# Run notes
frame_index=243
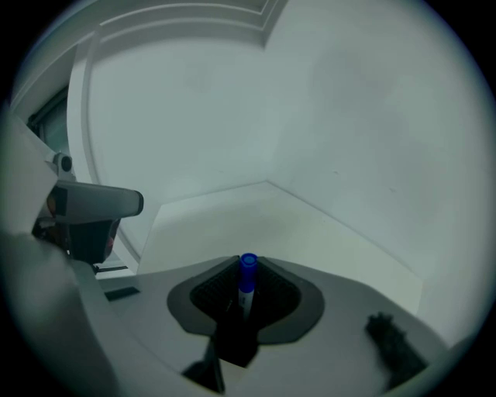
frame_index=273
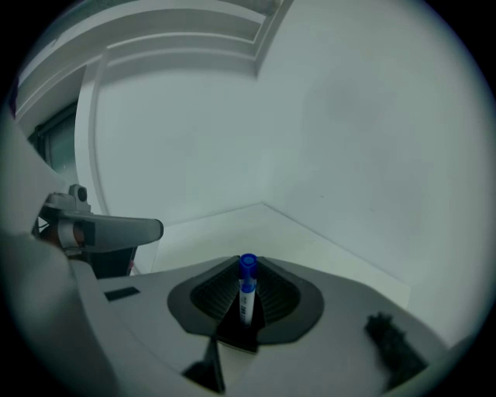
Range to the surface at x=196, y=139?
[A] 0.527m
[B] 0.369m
A

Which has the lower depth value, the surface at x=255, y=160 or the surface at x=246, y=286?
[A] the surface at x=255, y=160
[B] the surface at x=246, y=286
B

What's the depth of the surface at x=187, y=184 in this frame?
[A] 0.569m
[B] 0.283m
A

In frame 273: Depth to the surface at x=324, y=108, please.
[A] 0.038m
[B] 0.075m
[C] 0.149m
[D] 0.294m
D

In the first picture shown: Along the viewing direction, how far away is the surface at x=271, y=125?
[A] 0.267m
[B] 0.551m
B

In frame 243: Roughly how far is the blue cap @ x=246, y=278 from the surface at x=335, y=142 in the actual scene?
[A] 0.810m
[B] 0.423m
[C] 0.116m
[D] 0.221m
B

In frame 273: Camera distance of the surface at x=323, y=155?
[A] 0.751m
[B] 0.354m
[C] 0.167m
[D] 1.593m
B

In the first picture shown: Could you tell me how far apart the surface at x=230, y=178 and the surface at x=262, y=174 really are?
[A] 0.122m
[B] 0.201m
B

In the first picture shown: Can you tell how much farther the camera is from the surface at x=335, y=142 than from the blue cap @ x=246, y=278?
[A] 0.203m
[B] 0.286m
A

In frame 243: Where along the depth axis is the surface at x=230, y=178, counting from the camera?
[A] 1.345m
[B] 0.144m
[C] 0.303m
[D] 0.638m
D

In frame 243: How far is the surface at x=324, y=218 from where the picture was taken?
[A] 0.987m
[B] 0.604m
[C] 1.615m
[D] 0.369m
D

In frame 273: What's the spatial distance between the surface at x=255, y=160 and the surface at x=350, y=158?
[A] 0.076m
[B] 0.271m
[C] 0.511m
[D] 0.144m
C

